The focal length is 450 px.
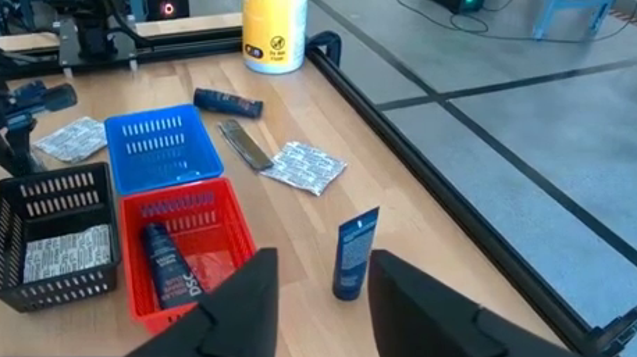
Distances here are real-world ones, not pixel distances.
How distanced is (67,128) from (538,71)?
9.512 feet

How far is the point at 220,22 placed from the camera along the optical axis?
0.919 m

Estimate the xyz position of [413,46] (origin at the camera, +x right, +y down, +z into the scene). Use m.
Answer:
(0.615, -0.863, 3.032)

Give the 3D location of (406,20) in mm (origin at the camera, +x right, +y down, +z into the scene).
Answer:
(640, -1164, 3403)

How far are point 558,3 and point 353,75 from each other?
1.615 m

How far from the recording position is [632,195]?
6.528ft

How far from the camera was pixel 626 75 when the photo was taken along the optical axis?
2.937 m

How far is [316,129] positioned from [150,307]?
36.4 cm

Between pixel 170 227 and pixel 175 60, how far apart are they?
0.432 metres

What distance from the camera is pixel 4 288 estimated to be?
0.353m

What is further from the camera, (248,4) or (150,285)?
(248,4)

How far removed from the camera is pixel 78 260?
43.5 centimetres

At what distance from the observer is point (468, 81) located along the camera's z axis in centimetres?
270.8

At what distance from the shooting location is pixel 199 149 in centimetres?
54.4

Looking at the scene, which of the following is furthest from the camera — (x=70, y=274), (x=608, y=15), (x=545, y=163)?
(x=608, y=15)

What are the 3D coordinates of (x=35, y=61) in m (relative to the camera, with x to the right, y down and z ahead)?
(-0.463, -0.191, 0.707)

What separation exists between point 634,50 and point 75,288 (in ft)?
12.676

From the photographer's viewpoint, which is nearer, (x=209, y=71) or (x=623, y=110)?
(x=209, y=71)

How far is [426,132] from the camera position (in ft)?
7.302

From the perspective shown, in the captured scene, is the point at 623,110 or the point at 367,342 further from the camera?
the point at 623,110

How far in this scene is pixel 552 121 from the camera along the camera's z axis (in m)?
2.414

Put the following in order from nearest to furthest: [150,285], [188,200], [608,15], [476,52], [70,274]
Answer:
1. [70,274]
2. [150,285]
3. [188,200]
4. [476,52]
5. [608,15]

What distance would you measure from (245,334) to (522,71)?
314.2cm
